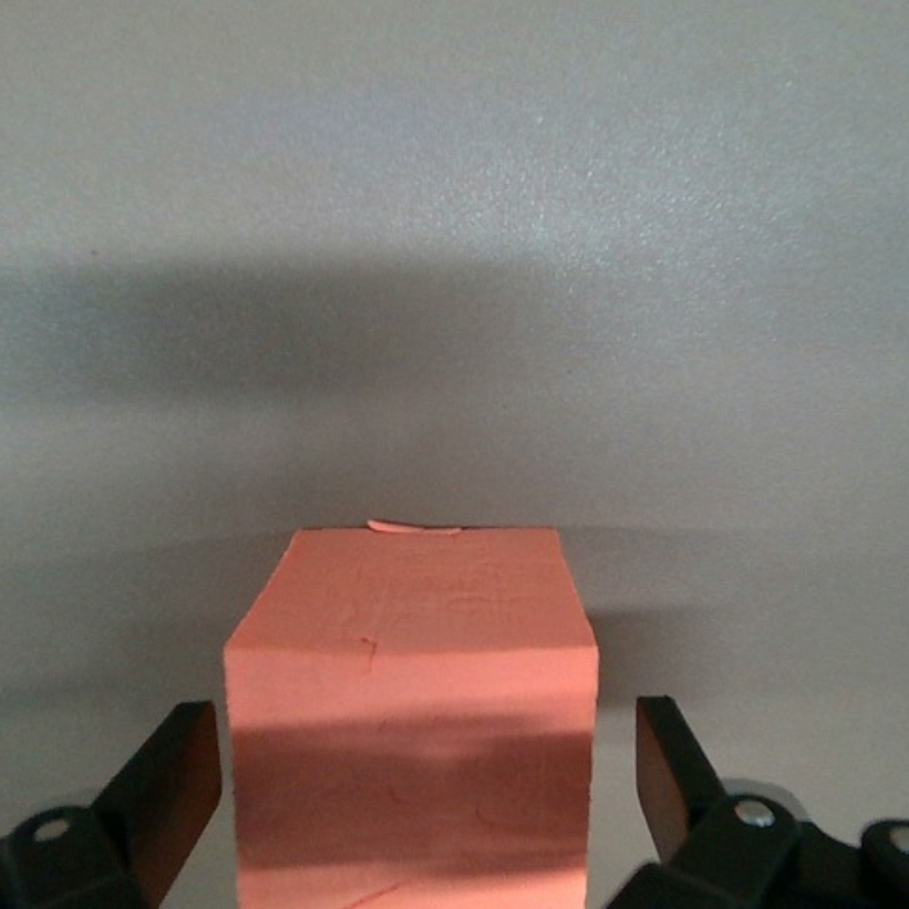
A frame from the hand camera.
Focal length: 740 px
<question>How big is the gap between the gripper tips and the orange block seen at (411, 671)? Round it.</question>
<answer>roughly 5 centimetres</answer>
